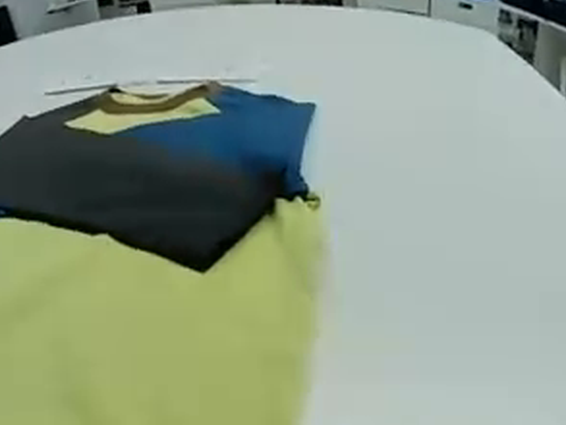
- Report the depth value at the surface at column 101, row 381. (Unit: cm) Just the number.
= 15.0
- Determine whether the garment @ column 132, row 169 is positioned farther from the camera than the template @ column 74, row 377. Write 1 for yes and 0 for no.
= 1
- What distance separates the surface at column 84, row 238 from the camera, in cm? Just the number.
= 22.7
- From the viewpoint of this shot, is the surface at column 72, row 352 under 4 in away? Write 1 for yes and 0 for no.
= 0
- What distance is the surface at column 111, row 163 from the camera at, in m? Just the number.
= 0.292
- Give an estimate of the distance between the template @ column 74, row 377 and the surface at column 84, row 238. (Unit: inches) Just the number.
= 4.0
